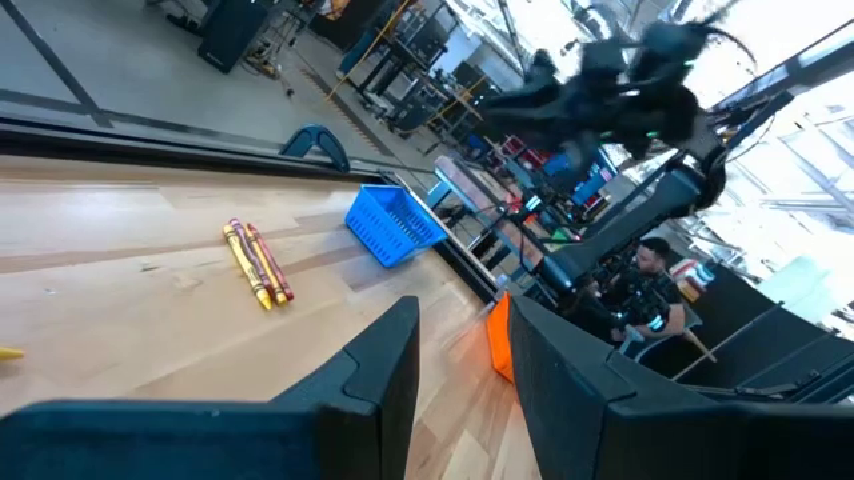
**Tell the distance of the fingers tips to the pink-red crayon @ (271, 260).
[1] 1449 millimeters
[2] 3071 millimeters
[3] 684 millimeters
[4] 323 millimeters**
[4] 323 millimeters

**State the lateral offset of the blue basket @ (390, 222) with respect to the gripper tips.
[1] left 62 millimeters
[2] right 62 millimeters**
[1] left 62 millimeters

**How far forward must the end effector still travel before its fingertips draw level with the yellow crayon @ (230, 232)?
[1] 398 millimeters
[2] 117 millimeters
[3] 265 millimeters
[4] 176 millimeters**
[3] 265 millimeters

